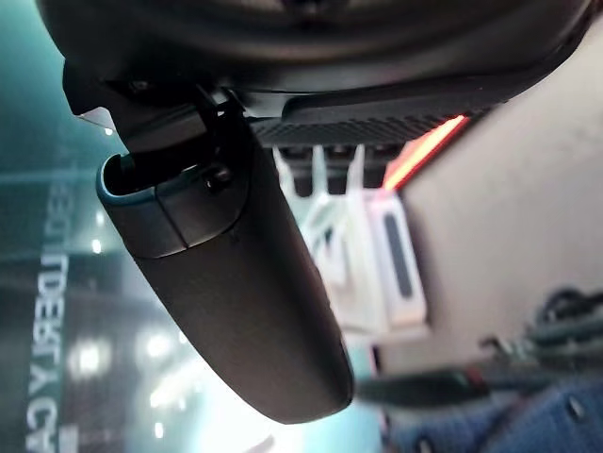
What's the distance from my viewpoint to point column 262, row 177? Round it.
3 inches

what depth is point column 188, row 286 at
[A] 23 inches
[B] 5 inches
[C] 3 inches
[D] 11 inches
[C] 3 inches

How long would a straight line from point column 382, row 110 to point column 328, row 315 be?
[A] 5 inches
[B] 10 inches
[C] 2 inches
[C] 2 inches

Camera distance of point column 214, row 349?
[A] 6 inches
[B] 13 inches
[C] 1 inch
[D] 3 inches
[D] 3 inches

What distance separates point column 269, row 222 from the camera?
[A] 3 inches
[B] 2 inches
[A] 3 inches

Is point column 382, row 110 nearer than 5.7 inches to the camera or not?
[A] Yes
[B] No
[A] Yes

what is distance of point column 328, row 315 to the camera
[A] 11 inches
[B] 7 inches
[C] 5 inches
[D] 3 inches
[D] 3 inches

